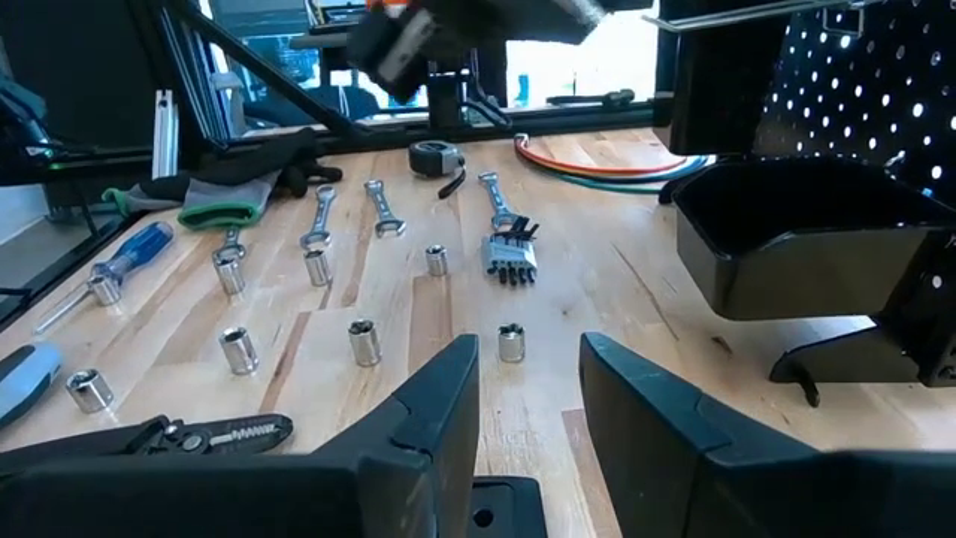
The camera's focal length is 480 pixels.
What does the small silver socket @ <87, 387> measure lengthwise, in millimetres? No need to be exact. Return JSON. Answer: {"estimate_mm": 26}
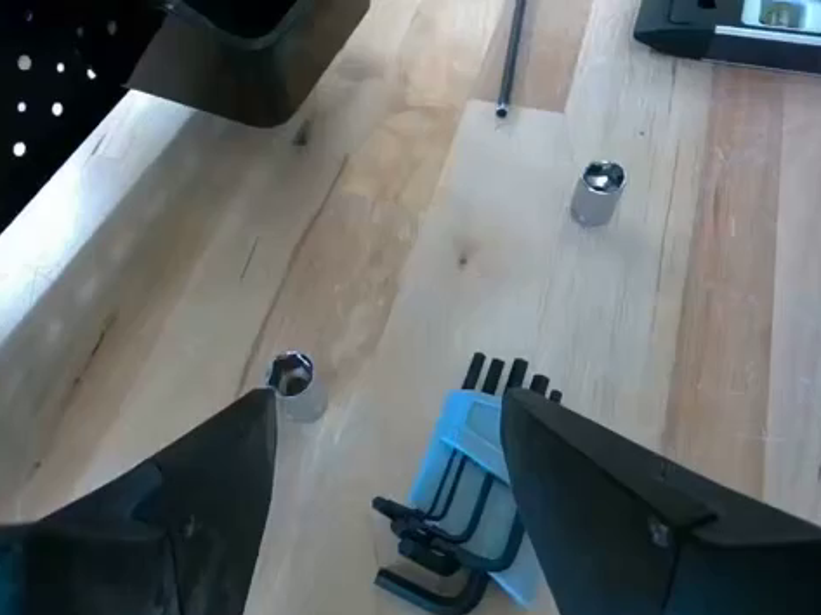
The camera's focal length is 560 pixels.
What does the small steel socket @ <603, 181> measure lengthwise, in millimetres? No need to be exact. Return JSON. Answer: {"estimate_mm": 26}
